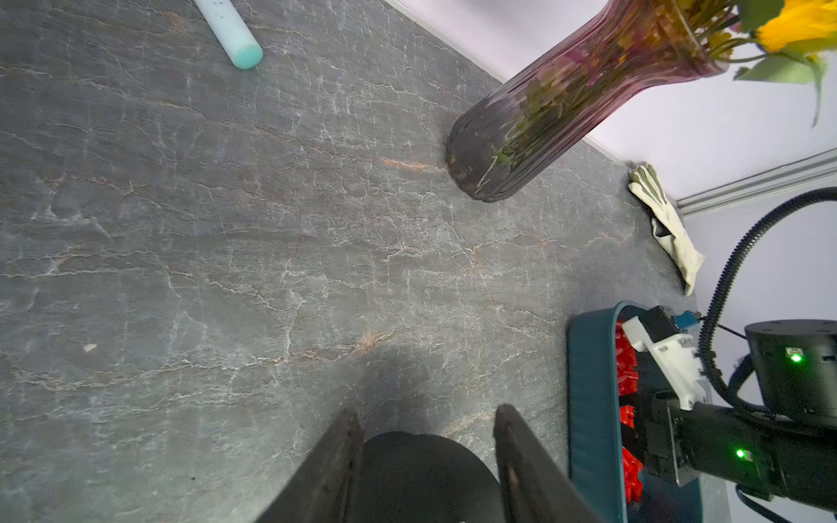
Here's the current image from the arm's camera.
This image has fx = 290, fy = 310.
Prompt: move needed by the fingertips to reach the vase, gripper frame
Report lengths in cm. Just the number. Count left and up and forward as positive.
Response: (-13.9, 11.6, 16.4)

